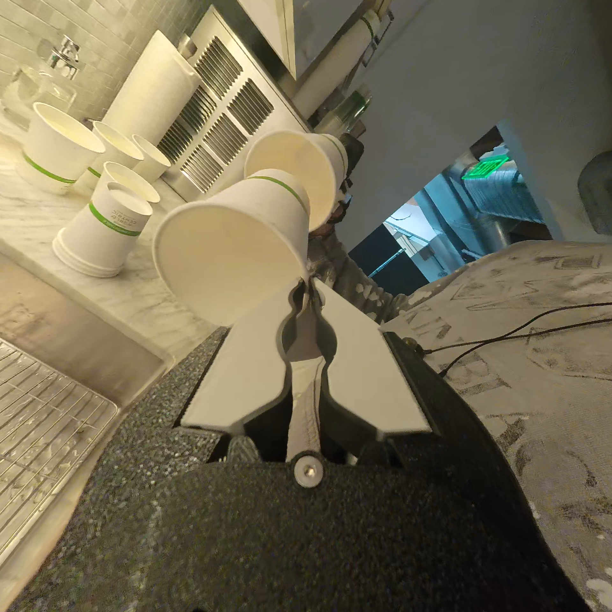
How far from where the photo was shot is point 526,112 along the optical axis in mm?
1566

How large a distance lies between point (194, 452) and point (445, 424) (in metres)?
0.061

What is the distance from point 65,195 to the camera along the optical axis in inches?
18.11

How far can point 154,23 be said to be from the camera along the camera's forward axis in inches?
24.61

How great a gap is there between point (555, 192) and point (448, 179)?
5.460 feet

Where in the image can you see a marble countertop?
[132,291]

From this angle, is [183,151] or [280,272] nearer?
[280,272]

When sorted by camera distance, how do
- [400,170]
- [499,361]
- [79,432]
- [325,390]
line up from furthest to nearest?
[400,170], [79,432], [499,361], [325,390]

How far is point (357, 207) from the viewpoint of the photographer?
69.81 inches

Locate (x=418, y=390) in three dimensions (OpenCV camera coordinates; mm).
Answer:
(32, 24, 73)

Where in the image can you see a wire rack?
[43, 430]

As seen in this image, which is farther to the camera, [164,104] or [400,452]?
[164,104]

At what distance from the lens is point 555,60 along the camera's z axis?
144.6cm

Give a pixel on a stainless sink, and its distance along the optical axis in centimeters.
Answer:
(66,331), 39.3 centimeters

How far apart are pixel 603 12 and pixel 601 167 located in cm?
78.0

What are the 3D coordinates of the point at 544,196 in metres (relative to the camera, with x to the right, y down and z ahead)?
(1.673, -0.768, 1.801)

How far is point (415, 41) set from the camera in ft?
4.509

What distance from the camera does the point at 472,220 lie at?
347.6 cm

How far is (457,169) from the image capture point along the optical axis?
3.017 meters

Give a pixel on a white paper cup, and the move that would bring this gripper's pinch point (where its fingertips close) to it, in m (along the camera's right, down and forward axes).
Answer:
(231, 251), offset (-0.042, -0.017, -0.006)

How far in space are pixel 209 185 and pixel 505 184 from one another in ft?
9.200
